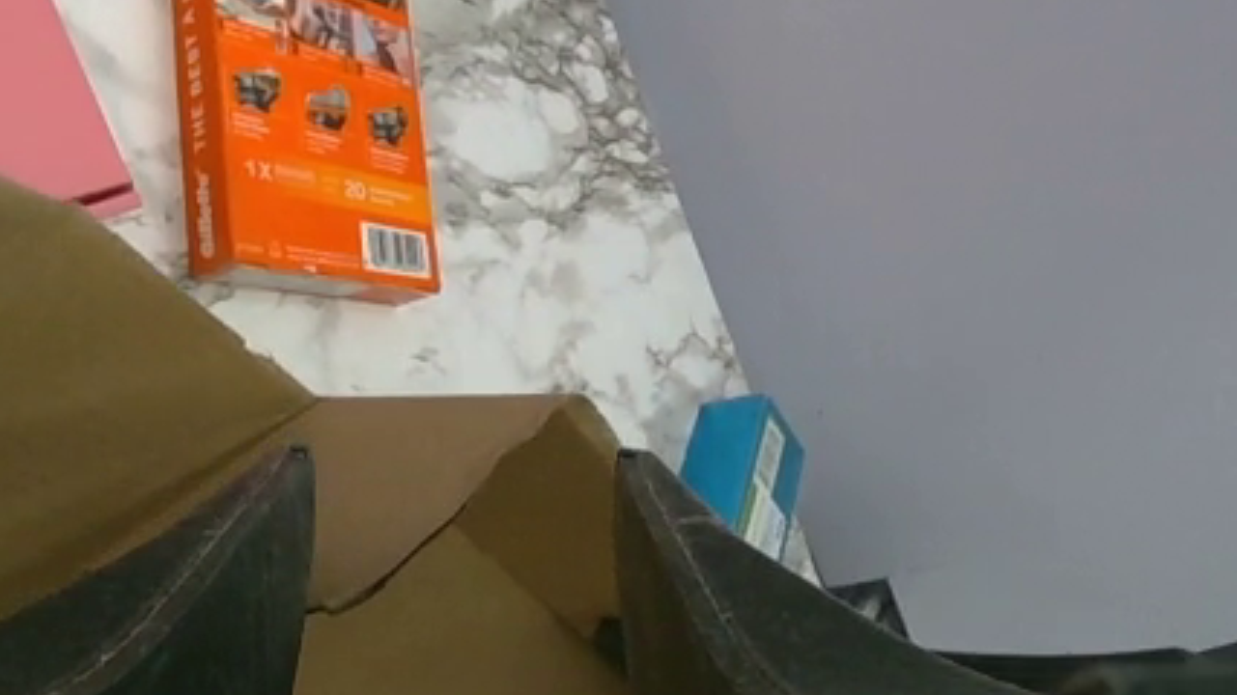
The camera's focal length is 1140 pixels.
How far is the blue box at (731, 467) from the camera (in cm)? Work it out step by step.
Physical size: about 6.1 cm
Opposite edges: (687, 456), (797, 484)
Apparent size = sqrt((797 - 687)^2 + (484 - 456)^2) = 114 px
Distance from the camera = focal length * physical size / apparent size = 1140 * 6.1 / 114 = 61.0 cm
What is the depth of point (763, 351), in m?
0.721
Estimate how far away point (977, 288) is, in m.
0.636
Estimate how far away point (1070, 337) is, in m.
0.618
